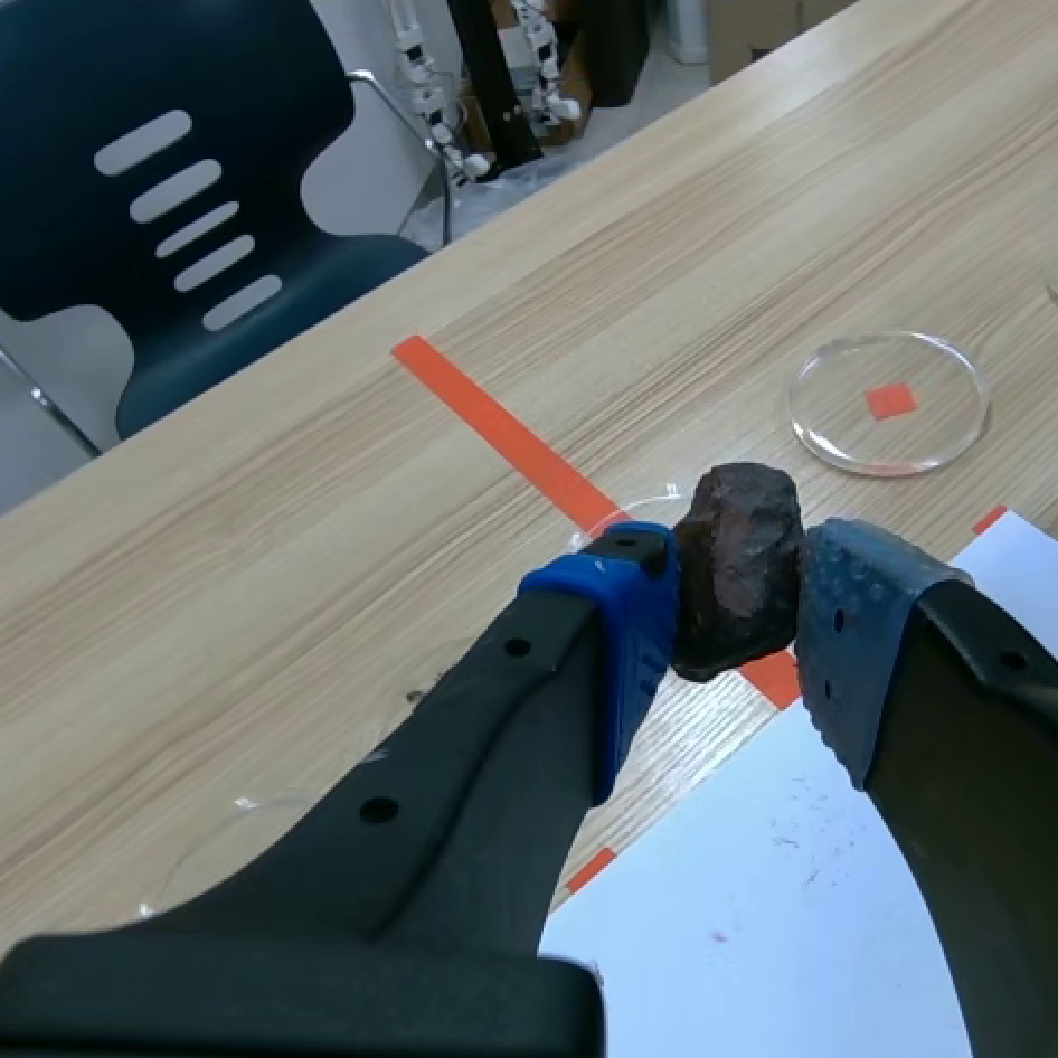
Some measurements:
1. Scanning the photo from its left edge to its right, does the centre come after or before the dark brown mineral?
before
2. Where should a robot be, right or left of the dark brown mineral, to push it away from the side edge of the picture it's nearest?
right
